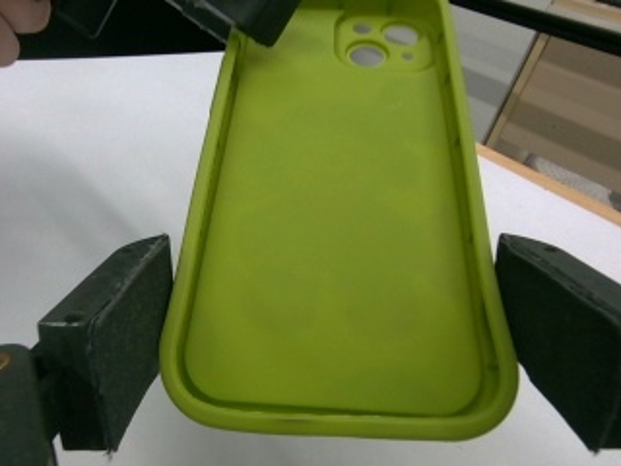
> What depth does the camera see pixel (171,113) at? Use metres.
Close to 0.369 m.
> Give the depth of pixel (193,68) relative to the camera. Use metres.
Maybe 0.476 m.
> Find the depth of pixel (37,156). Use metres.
Somewhere near 0.274 m.
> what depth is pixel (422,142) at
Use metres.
0.126 m.
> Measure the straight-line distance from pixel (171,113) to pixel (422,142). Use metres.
Straight line: 0.300 m.
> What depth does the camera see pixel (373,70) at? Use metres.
The depth is 0.153 m.
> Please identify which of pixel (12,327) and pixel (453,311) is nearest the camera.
Pixel (453,311) is in front.
